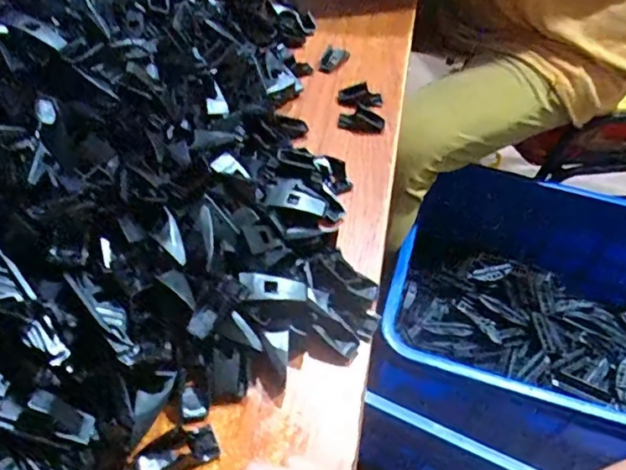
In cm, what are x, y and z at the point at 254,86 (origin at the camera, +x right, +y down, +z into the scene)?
(-4.8, -12.3, 47.1)

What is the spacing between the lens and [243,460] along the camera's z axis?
0.974ft

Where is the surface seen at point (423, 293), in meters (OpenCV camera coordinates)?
(0.168, 0.089, 0.863)

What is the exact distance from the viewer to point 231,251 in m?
0.335

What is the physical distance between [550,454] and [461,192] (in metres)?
0.427

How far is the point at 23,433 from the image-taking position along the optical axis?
0.850 feet

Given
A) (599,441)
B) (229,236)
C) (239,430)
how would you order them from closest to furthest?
1. (239,430)
2. (229,236)
3. (599,441)

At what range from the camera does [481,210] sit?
974mm

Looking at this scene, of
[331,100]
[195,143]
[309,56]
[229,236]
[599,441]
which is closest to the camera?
[229,236]

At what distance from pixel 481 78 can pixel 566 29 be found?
12.9cm

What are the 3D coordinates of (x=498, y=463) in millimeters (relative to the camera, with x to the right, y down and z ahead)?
(201, 247, 612)

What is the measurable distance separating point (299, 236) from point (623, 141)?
85.7cm

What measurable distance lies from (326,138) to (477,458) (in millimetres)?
389

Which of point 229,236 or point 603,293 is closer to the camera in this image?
point 229,236

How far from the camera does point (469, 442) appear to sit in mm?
615

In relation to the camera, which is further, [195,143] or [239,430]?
[195,143]

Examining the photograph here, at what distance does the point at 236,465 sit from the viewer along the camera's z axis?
295mm

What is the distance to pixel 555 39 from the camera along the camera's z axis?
77.4 centimetres

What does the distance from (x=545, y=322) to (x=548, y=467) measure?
0.628 feet

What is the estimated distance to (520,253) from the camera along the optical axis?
1.012m

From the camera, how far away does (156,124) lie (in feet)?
1.245

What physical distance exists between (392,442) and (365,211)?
345 mm

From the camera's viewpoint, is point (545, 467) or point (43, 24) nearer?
point (43, 24)
